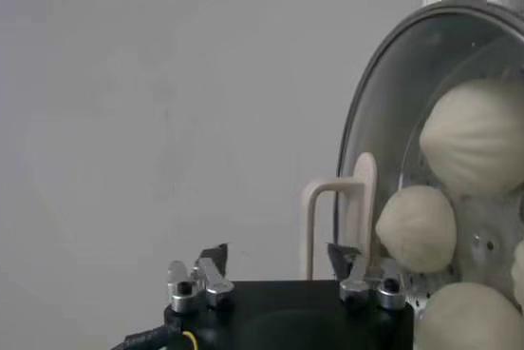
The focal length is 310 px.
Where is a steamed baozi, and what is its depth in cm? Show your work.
Position in the image: (416, 223)
Endpoints: (416, 185), (416, 271)
Apparent size = 271 - 185 = 86 px
Physical size ~ 7.4 cm
Depth = focal length * physical size / apparent size = 310 * 7.4 / 86 = 26.7 cm
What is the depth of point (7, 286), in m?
0.548
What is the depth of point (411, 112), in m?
0.295
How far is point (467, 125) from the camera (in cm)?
19.6
